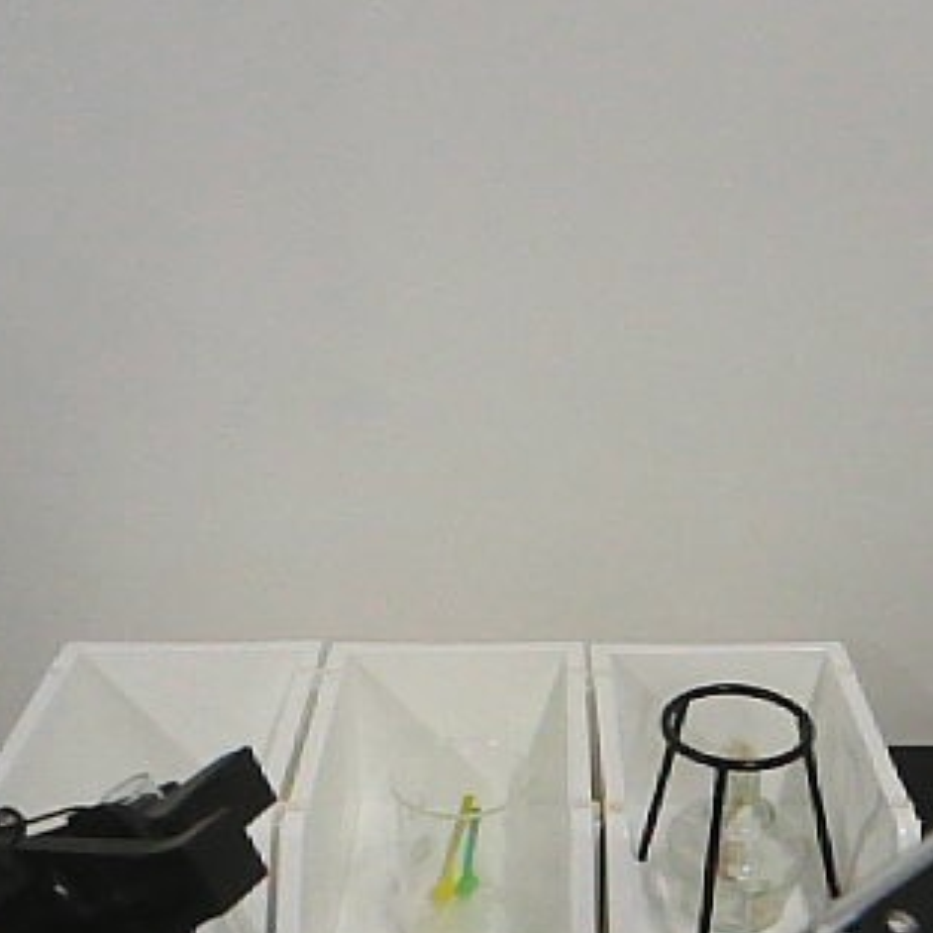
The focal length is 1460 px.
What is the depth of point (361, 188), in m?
0.83
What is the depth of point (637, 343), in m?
0.88
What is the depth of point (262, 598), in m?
0.94
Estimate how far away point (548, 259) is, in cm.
85.3
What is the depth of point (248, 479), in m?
0.90
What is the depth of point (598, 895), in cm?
71.5
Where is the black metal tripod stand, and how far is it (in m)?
(673, 717), 0.887 m
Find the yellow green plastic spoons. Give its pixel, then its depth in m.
(459, 878), 0.822 m
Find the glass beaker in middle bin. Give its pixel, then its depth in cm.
(432, 797), 90.2 cm
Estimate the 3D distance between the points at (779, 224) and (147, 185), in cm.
36.4
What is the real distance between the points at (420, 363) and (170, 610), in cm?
23.2
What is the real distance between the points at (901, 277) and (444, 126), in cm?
27.9
